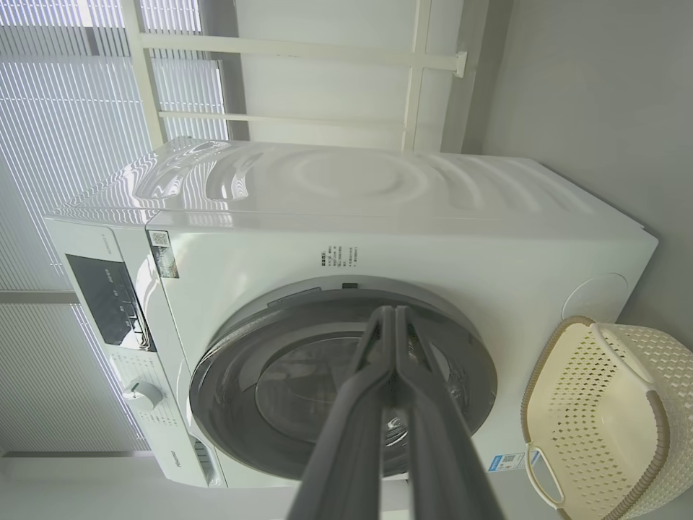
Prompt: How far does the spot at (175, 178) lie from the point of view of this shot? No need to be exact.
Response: ~23 inches

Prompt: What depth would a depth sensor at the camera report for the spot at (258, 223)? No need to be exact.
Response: ~18 inches

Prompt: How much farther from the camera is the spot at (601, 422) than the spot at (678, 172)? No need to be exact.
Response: ~5 inches

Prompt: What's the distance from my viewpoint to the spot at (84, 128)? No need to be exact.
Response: ~60 inches

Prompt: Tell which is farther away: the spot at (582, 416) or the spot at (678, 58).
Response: the spot at (582, 416)

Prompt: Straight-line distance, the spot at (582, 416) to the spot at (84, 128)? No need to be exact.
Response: ~75 inches

